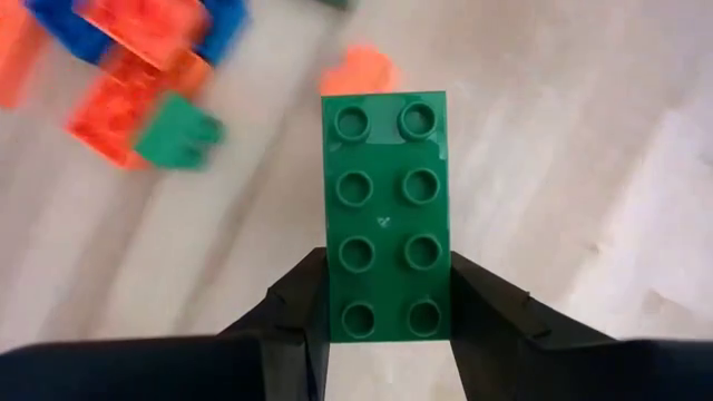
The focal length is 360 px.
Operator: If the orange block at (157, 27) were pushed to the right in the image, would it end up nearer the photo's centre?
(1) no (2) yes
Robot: (2) yes
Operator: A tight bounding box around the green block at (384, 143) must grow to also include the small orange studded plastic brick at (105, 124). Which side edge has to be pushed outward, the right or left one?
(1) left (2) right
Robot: (1) left
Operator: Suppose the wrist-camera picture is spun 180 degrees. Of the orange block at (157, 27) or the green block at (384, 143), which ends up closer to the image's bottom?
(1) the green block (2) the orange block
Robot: (2) the orange block
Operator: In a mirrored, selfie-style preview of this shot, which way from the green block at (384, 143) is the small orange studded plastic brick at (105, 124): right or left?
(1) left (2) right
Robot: (2) right
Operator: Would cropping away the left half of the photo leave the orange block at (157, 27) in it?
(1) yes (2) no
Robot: (2) no
